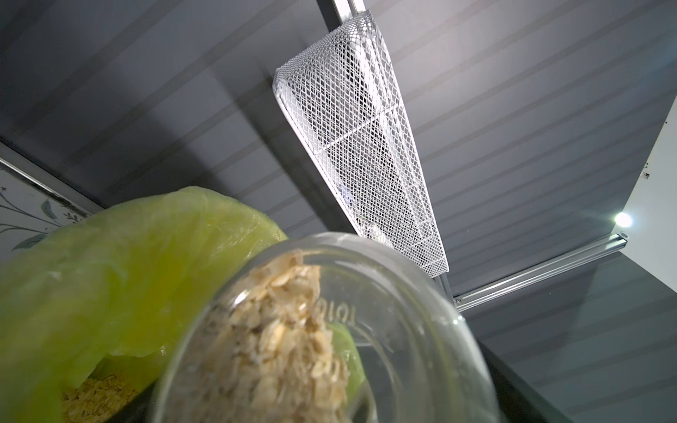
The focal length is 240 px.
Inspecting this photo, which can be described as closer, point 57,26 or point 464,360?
point 464,360

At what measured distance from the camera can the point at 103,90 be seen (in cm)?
29.8

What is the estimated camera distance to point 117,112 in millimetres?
315

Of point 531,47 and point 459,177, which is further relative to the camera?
point 459,177

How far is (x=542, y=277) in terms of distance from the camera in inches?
27.23

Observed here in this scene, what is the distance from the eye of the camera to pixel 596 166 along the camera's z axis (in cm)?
49.5

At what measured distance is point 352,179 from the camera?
0.40 meters

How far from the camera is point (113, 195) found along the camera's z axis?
385 millimetres

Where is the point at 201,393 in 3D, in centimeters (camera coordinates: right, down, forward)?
(-3.7, 4.6, 6.3)

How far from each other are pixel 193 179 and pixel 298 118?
0.26m

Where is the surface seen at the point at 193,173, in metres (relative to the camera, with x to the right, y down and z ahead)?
(-0.233, -0.057, 0.381)

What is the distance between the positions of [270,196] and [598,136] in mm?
625

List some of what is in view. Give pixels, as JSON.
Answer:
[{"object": "yellow-green bag", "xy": [127, 263]}]

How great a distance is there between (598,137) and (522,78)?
238mm

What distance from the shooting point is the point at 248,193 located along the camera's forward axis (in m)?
0.42

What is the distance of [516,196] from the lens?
514 millimetres

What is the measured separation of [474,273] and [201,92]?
2.446 ft

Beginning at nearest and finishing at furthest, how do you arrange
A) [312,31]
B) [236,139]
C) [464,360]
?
[464,360], [312,31], [236,139]
